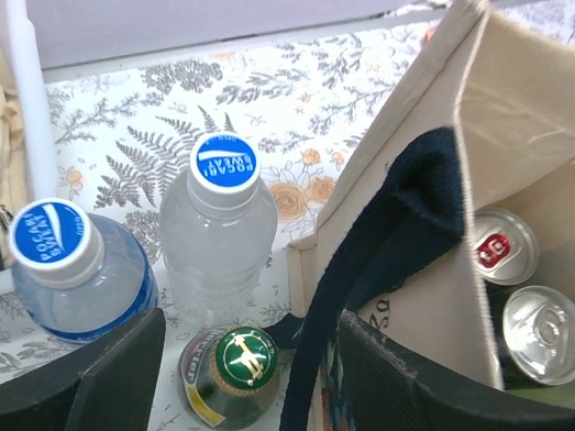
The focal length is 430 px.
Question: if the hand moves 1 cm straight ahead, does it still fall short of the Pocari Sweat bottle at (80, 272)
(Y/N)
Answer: Y

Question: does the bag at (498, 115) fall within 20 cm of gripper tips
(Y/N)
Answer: Y

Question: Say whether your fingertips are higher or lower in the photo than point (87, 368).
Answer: higher

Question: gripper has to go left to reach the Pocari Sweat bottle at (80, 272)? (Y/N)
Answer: Y

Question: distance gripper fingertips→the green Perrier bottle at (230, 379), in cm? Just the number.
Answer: 3.5

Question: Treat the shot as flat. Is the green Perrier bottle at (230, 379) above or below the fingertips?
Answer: below

